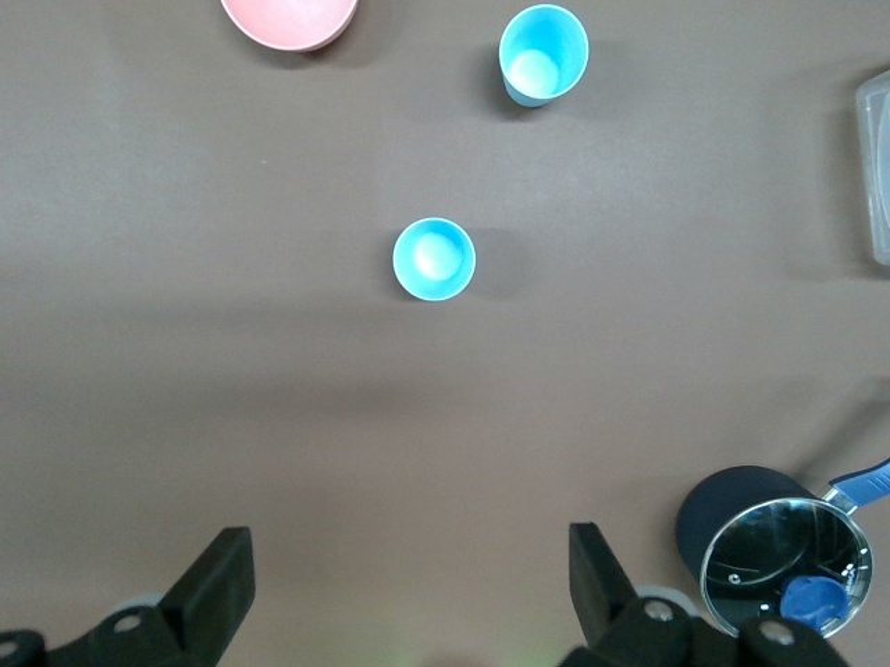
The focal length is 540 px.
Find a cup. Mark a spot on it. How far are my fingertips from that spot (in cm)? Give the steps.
Where the fingertips would meet: pixel (413, 531), depth ≈ 16.4 cm
Cup: pixel (545, 47), depth ≈ 52.7 cm
Ahead = object depth - fingertip depth = 52.7 - 16.4 = 36.3 cm
Right of the fingertips ≈ 10.7 cm
Down from the fingertips ≈ -34.4 cm
Straight-line distance = √(ahead² + right² + down²) = √(36.3² + 10.7² + (-34.4)²) = 51.1 cm
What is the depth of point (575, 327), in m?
0.589
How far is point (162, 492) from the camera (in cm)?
65.0
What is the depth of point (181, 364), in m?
0.616
